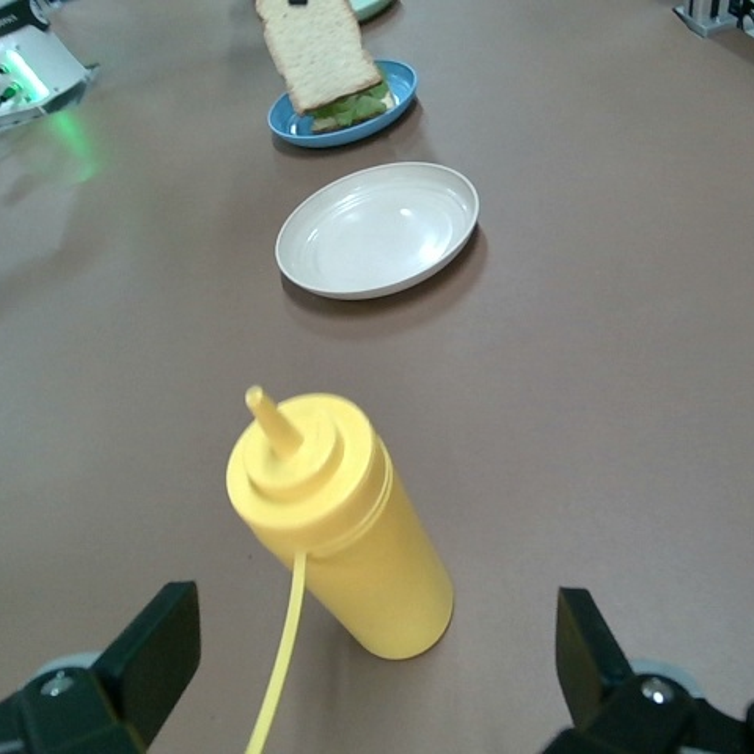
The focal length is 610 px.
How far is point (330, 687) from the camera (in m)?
0.337
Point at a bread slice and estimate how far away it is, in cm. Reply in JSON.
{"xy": [319, 55], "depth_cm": 72.5}
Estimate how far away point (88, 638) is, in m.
0.389
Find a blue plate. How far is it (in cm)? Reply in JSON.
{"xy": [291, 126], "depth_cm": 78.3}
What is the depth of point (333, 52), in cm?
72.4
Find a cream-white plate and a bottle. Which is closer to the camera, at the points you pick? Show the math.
Cream-white plate: pixel (382, 228), depth ~ 59.8 cm
Bottle: pixel (316, 490), depth ~ 22.0 cm
Depths: 22.0 < 59.8
Closer: bottle
